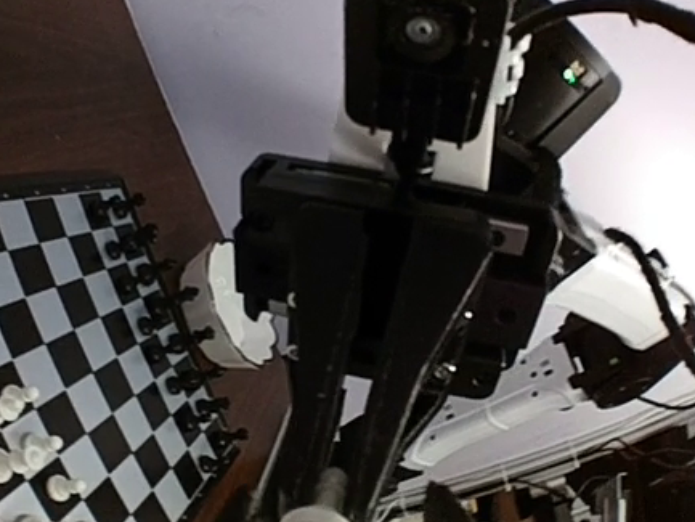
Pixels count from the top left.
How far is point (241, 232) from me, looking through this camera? 6.6 in
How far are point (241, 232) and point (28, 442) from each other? 8.0 in
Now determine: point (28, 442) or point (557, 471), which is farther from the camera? Point (557, 471)
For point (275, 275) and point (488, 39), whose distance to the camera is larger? Point (275, 275)
